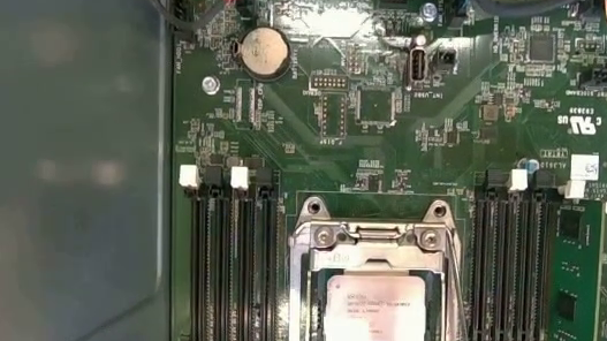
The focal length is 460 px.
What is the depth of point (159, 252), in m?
0.194
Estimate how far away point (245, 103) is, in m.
0.200
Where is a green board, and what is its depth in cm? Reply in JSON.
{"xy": [359, 138], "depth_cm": 20.3}
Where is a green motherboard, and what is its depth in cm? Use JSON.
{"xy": [372, 107], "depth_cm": 20.3}
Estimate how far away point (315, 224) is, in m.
0.199
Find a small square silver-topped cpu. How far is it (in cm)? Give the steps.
Position in the image: (374, 312)
Edge pixels: (324, 318), (425, 318)
Span in pixels = 425 − 324 = 101 px
Actual span ≈ 4.4 cm
Distance from the camera = focal length × actual span / span in pixels = 460 × 4.4 / 101 = 20.0 cm
